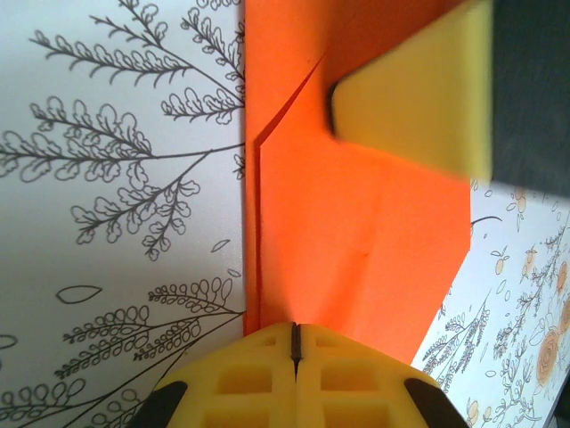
### If I'm looking through this camera, how far away is the paper at [356, 232]? Answer in m. Leave out the unit.
0.11

### If I'm looking through this camera, how far away is the spot at [286, 358]? Answer in m. Leave out the unit.
0.07

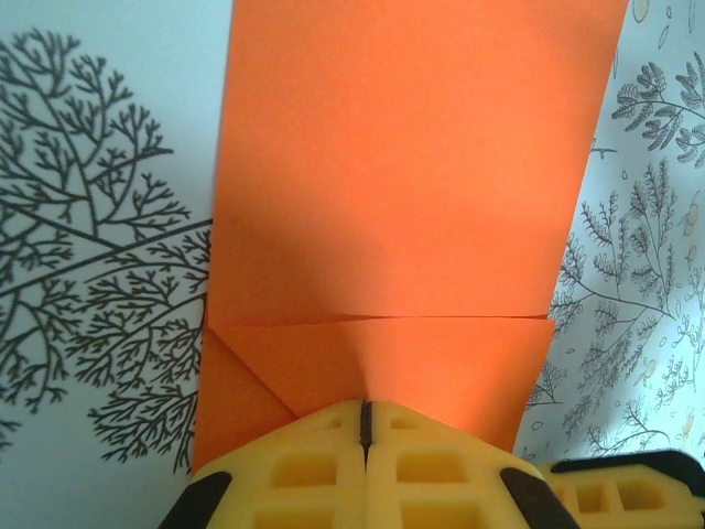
### If I'm looking through this camera, how far away is the spot at [253, 213]? Answer in m. Leave out the unit.
0.07

### If I'm looking through this camera, how far away is the paper at [408, 176]? Answer in m. Leave out the unit.
0.09

